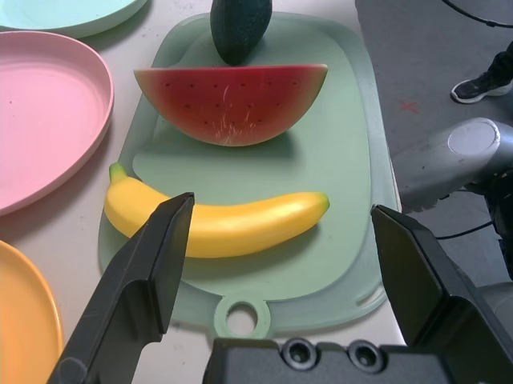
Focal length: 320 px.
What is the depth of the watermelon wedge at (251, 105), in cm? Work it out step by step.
Real size ≈ 10.4 cm
Edges: (156, 108), (311, 104)
Apparent size = √((311 − 156)² + (108 − 104)²) = 155 px
Distance from the camera = focal length × real size / apparent size = 320 × 10.4 / 155 = 21.5 cm
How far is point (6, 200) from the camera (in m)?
0.219
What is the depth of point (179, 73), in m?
0.196
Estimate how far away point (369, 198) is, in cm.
22.0
